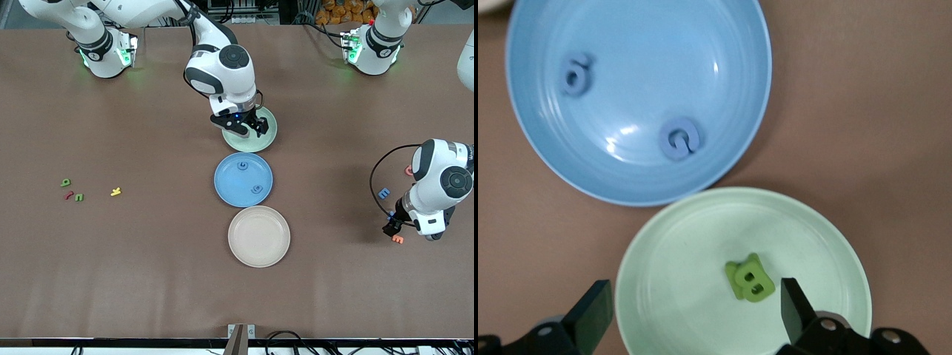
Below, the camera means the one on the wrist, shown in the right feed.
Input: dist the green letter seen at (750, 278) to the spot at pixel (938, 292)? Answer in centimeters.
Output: 15.3
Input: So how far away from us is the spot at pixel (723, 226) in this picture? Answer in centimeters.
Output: 23.5
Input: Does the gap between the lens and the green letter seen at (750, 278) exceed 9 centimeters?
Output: yes
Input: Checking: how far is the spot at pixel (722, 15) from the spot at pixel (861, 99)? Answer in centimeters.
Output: 12.2
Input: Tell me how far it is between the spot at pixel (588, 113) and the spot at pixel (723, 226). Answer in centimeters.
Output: 14.5
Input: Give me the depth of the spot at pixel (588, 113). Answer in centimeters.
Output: 23.5
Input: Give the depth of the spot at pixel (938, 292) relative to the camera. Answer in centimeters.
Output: 23.0
